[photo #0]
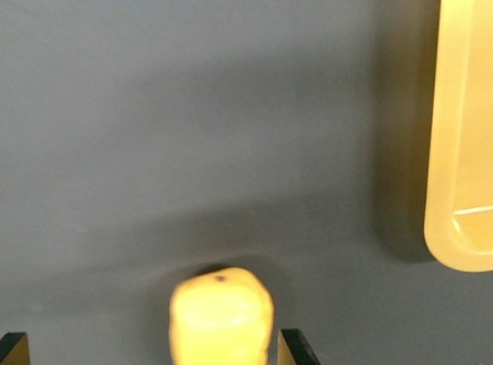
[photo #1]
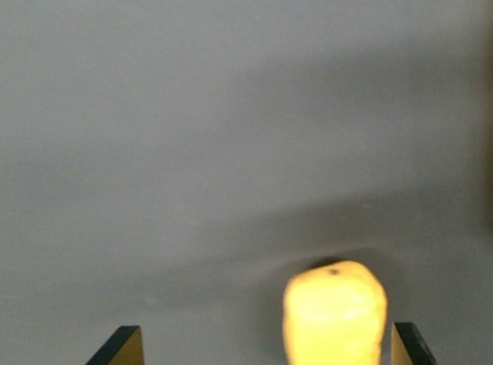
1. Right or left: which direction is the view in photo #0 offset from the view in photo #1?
right
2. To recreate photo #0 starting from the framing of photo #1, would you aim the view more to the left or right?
right
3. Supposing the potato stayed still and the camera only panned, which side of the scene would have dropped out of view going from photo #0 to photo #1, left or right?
right
